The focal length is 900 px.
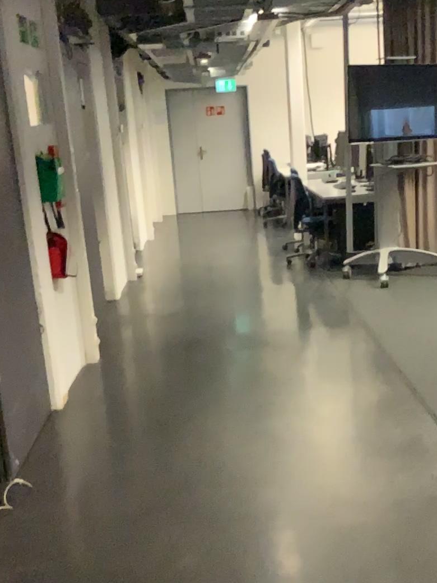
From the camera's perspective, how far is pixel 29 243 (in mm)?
4929

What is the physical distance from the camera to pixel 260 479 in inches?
150

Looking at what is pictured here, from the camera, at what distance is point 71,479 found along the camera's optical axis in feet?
13.0

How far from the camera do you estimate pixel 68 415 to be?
4.82 metres

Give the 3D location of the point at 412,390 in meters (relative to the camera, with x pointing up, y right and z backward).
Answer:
(-0.54, 1.06, -4.84)

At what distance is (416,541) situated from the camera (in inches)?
123

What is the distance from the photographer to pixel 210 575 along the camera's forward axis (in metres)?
3.01

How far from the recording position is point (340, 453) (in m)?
4.03

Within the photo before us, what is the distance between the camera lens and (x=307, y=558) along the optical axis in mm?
3079

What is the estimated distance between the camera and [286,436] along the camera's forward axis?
14.1ft
